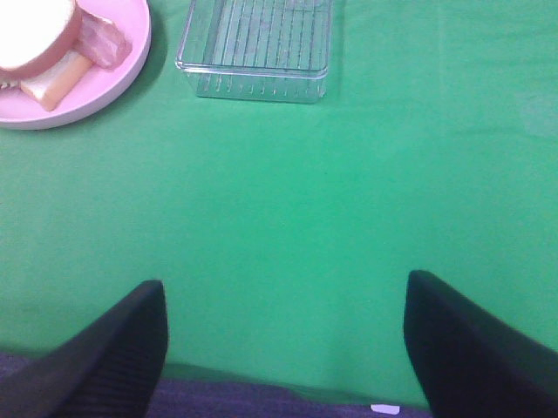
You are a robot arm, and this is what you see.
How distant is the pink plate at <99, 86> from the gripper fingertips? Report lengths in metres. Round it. 0.36 metres
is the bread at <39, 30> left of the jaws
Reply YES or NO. YES
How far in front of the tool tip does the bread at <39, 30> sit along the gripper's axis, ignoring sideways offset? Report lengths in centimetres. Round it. 31 centimetres
